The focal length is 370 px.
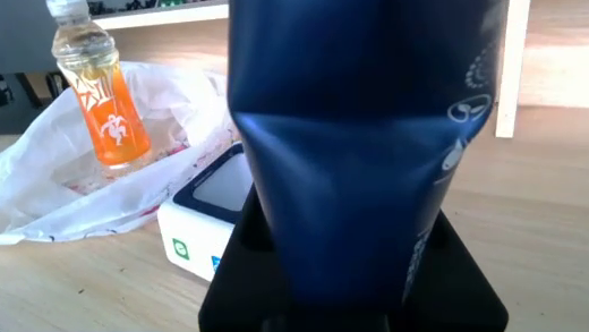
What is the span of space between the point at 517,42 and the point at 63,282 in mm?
501

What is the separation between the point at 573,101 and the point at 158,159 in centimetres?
55.1

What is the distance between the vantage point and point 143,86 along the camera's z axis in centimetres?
56.2

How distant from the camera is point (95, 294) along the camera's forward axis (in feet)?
1.05

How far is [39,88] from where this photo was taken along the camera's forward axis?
84.0cm

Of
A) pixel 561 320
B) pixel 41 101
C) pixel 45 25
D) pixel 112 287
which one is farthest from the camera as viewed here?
pixel 41 101

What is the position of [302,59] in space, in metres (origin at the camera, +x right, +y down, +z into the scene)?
(0.001, -0.013, 0.045)

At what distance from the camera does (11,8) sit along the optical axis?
705mm

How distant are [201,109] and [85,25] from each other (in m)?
0.18

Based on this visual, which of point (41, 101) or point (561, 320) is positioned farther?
point (41, 101)

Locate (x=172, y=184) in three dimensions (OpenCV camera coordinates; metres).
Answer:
(-0.132, 0.019, 0.408)

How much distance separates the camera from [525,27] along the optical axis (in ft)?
1.22

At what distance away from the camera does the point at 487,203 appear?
339 mm

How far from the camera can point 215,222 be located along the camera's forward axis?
0.911ft

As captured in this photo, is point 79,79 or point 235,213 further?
point 79,79

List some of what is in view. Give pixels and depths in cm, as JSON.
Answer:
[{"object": "tube", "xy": [363, 117], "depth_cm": 4.7}]

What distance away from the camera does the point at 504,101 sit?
417 millimetres

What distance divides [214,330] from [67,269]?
35.2 cm
